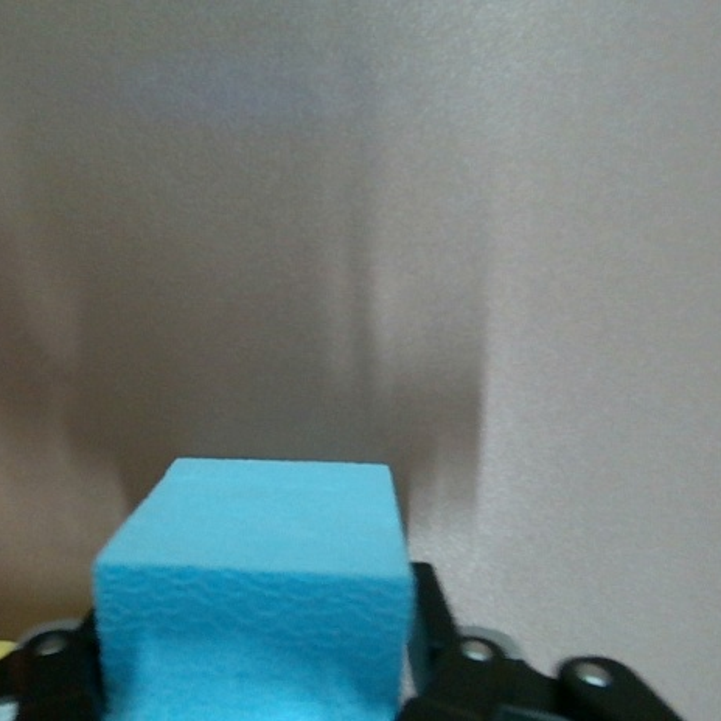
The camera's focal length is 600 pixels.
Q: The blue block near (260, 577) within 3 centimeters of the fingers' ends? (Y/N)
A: N.
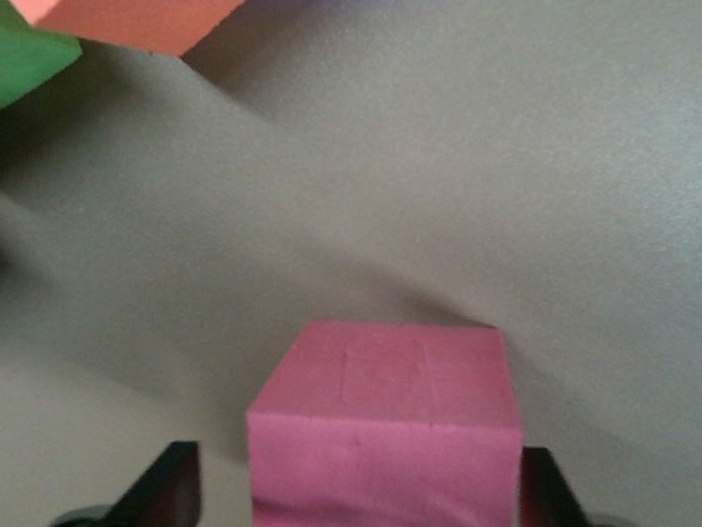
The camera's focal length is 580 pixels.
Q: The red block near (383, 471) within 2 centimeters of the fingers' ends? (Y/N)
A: N.
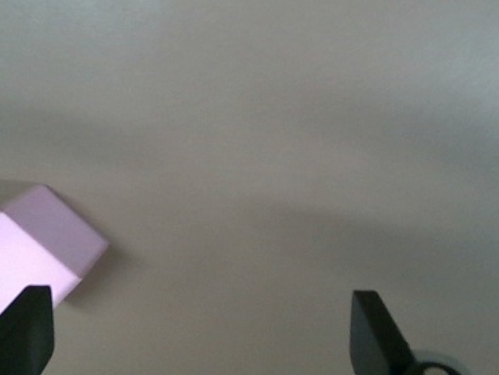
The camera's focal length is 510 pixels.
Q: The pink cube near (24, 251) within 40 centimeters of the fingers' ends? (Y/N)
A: Y.
